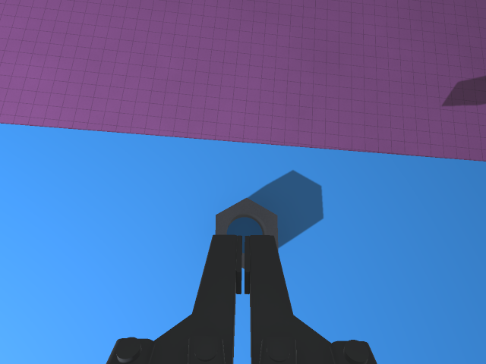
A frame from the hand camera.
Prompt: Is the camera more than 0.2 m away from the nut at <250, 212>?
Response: no

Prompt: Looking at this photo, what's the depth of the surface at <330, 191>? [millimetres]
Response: Roughly 183 mm.

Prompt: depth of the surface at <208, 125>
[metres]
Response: Maybe 0.189 m.

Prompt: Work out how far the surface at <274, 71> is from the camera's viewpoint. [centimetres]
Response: Around 20.1 cm.

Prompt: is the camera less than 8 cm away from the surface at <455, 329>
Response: no

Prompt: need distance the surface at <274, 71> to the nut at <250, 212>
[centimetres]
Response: ~9.9 cm

